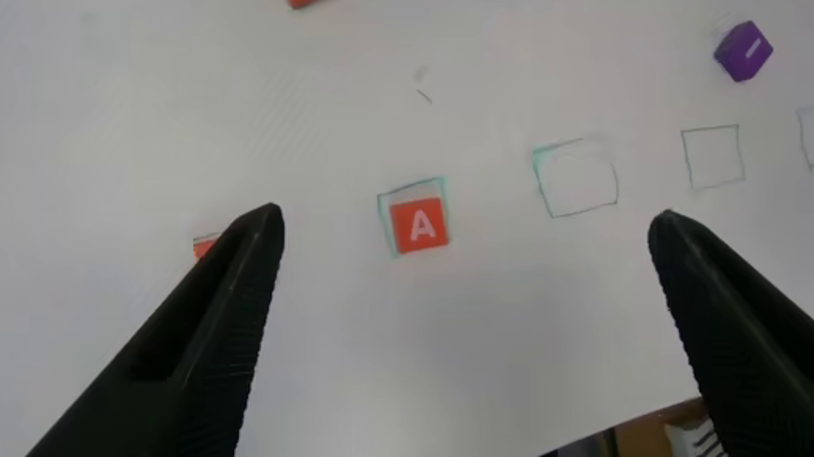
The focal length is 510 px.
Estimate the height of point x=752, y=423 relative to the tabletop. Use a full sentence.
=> Point x=752, y=423 is 249 mm above the tabletop.
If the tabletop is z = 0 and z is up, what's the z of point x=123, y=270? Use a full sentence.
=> Point x=123, y=270 is 0 mm above the tabletop.
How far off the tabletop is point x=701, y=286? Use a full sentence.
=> Relative to the tabletop, the height of point x=701, y=286 is 233 mm.
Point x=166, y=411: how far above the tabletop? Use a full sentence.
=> Relative to the tabletop, the height of point x=166, y=411 is 237 mm.
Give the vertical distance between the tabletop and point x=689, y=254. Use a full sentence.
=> Relative to the tabletop, the height of point x=689, y=254 is 228 mm.
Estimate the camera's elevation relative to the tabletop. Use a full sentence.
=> The lens's height over the tabletop is 313 mm.
